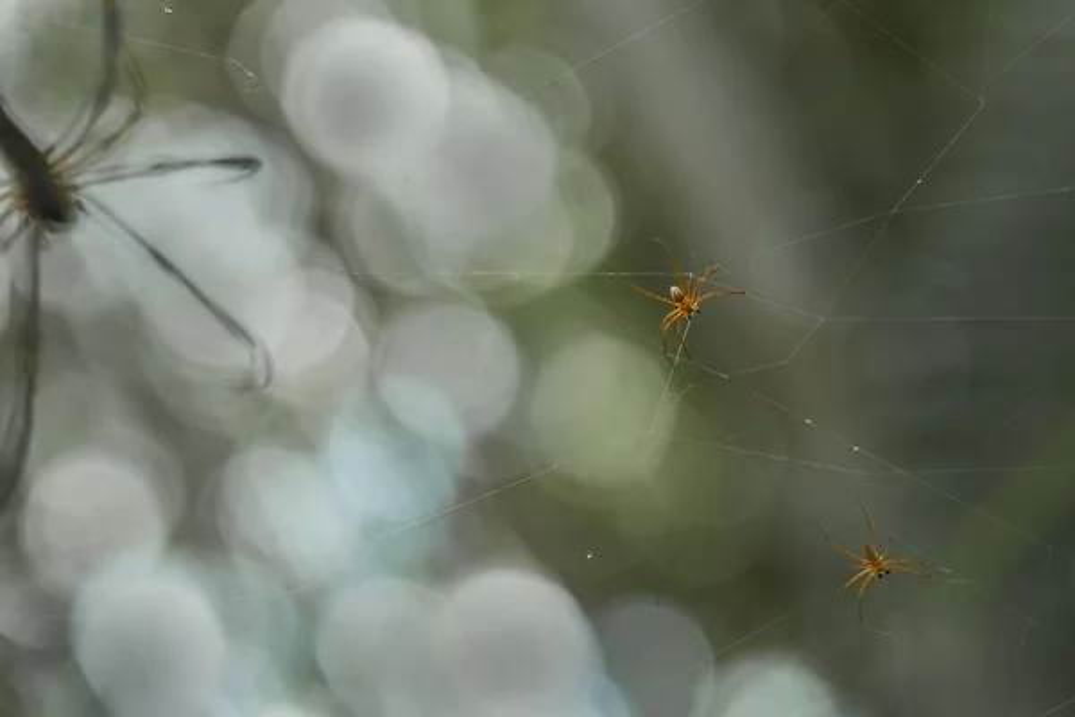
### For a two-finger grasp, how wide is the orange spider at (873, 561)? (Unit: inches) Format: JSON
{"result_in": 0.5}

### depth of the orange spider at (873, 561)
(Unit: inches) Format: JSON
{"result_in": 7.5}

